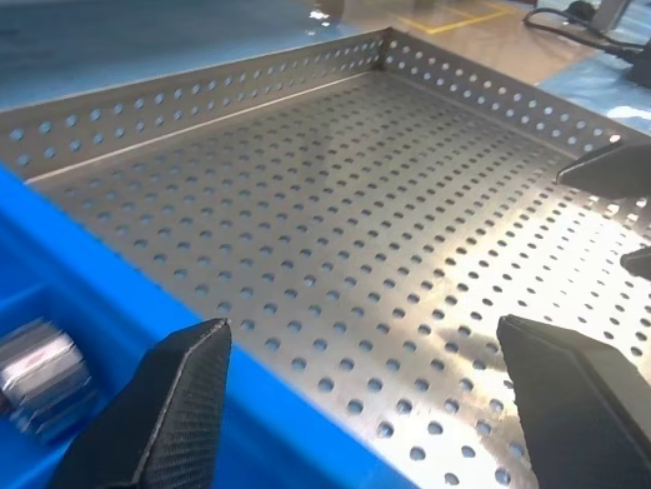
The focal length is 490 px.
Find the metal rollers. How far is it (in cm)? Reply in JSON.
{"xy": [33, 370], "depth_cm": 14.7}
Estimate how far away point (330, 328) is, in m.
0.228
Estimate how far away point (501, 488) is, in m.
0.181
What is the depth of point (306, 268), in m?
0.256
